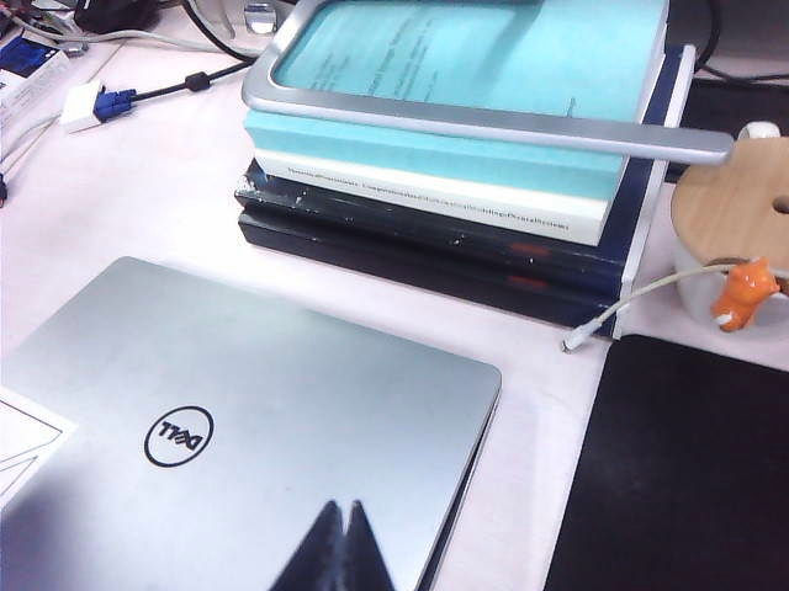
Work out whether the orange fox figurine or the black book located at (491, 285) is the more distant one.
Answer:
the black book
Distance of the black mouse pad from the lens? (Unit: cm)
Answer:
around 30.7 centimetres
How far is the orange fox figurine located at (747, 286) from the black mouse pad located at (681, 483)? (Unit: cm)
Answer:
around 11.6 centimetres
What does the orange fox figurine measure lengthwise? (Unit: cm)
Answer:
around 3.7 centimetres
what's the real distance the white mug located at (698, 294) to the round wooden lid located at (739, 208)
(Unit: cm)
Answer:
around 5.4 centimetres
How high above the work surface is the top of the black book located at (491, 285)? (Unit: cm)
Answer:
around 3.0 centimetres
